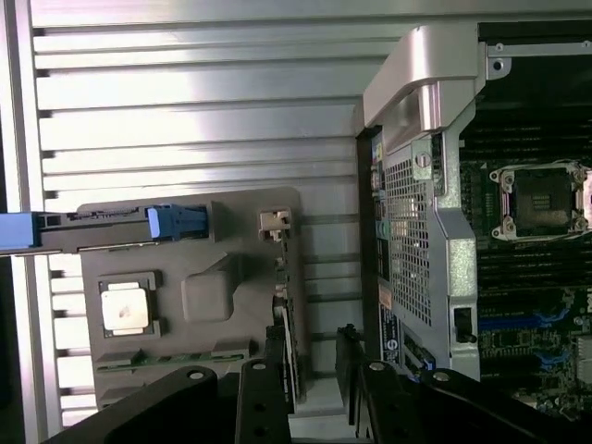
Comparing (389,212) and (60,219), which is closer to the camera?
(60,219)

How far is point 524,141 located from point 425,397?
340mm

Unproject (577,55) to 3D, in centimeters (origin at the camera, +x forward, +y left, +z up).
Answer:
(20.7, -16.2, 9.8)

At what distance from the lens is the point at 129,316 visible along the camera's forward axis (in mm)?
342

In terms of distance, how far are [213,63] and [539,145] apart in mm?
331

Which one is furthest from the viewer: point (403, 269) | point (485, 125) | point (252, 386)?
point (485, 125)

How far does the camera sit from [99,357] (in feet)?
1.17

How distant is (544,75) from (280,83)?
22.2 cm

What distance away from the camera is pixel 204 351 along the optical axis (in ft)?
1.19

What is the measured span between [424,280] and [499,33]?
150 mm

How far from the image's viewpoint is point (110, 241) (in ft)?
0.68

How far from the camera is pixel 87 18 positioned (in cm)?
35.8

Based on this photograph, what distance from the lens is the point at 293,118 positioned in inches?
14.34

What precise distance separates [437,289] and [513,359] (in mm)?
216

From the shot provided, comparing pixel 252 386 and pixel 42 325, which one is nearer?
pixel 252 386

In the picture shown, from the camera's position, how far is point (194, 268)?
14.12 inches

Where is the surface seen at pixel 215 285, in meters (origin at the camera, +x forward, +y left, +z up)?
(0.221, 0.048, -0.036)

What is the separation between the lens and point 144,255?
355 millimetres

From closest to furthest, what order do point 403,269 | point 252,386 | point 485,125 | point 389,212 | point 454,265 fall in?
1. point 252,386
2. point 454,265
3. point 403,269
4. point 389,212
5. point 485,125

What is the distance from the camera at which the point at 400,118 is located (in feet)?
0.88

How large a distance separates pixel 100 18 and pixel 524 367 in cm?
54.7

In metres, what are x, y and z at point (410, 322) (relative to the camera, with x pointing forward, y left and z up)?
(0.269, -0.085, -0.071)

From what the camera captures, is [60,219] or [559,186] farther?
[559,186]
